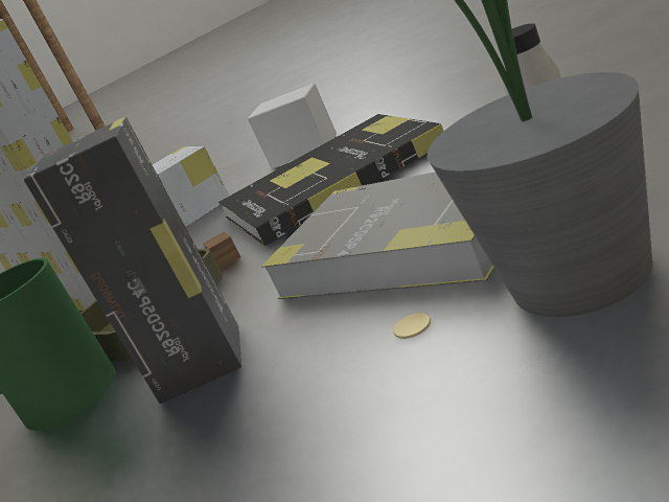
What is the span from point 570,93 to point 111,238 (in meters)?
0.30

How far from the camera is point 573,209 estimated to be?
1.381ft

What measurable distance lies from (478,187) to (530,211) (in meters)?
0.03

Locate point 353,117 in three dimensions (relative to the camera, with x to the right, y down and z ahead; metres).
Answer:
(0.026, -0.181, 1.073)

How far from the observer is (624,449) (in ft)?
1.17

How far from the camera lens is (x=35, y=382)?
596mm

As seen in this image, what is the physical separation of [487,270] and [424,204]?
9.0 cm

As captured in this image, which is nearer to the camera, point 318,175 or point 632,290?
point 632,290

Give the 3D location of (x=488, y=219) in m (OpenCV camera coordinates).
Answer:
(0.085, -0.018, 0.442)

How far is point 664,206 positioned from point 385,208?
207 millimetres

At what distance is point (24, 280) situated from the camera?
650 mm

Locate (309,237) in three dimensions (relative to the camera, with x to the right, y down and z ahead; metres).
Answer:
(-0.020, -0.011, 0.651)

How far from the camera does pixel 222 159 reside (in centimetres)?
117.8

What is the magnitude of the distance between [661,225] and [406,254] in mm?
166

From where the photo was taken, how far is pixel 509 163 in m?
0.41

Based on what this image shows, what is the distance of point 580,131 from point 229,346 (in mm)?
285

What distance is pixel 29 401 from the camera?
23.71 inches

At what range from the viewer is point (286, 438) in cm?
47.0

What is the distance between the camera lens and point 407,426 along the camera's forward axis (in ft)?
1.43

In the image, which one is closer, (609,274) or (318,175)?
(609,274)
